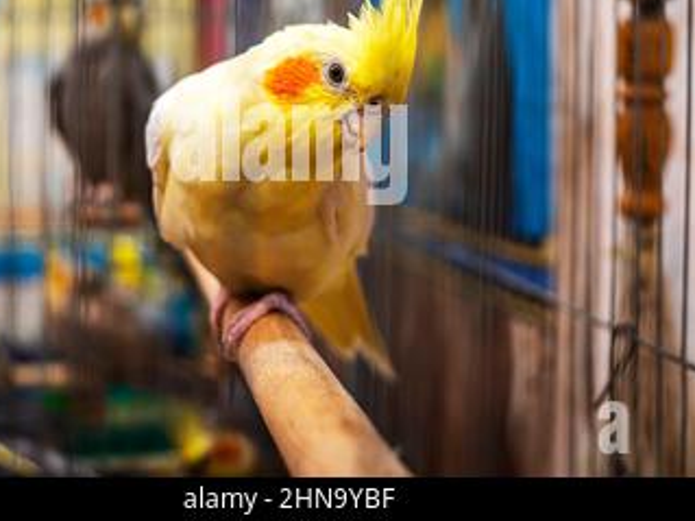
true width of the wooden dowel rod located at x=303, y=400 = 2 cm
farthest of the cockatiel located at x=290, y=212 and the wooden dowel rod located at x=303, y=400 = the cockatiel
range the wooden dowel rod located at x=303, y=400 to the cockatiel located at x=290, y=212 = 8 cm
